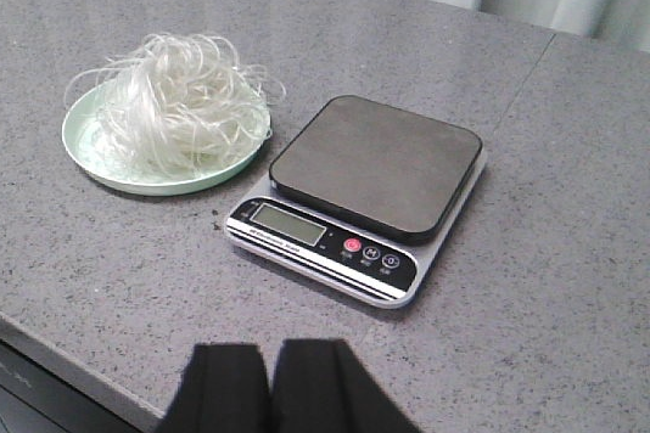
To reach the scale at (356, 207), which way would the plate at (80, 123) need to slide across the image, right or left?

Right

Would a 100 mm gap between the fingers be too small for the scale at (356, 207)? True or false?

True

Direction in the image for moving the scale at (356, 207) to the plate at (80, 123)? Answer up or down.

Up

